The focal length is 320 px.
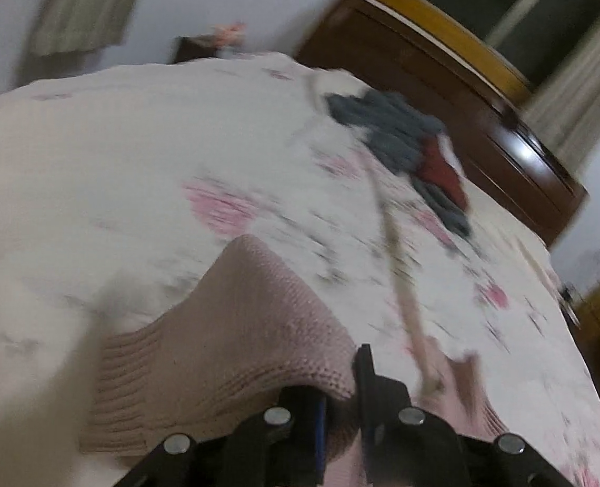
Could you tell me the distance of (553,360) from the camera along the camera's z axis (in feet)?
2.02

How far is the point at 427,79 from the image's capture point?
4.392 ft

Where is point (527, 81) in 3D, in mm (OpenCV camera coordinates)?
(1197, -948, 1285)

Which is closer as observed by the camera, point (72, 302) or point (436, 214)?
point (72, 302)

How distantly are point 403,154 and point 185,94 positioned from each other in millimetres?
701

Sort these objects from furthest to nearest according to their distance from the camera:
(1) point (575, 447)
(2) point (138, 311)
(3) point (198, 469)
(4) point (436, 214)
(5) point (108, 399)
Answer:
(4) point (436, 214)
(1) point (575, 447)
(2) point (138, 311)
(5) point (108, 399)
(3) point (198, 469)

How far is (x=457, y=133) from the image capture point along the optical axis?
1393 millimetres

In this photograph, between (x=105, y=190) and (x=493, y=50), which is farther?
(x=493, y=50)

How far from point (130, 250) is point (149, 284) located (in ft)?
0.14

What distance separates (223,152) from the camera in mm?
516

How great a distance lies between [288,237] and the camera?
1.490 feet

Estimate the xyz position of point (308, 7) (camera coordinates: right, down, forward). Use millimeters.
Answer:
(-4, -1250, 1366)

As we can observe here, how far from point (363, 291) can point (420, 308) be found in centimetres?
13.5

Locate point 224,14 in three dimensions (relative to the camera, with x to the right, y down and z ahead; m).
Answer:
(-0.409, -1.129, 1.260)

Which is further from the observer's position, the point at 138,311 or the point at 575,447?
the point at 575,447

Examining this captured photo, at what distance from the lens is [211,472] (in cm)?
6.2

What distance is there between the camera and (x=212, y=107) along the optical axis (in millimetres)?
610

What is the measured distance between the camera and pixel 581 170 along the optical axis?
125.6 cm

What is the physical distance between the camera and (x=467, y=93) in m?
1.32

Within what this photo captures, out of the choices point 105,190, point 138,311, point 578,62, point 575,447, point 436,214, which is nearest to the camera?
point 138,311

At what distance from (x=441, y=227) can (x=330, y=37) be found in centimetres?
115.3

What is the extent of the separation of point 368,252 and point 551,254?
1743 mm

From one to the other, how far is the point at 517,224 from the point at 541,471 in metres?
1.58
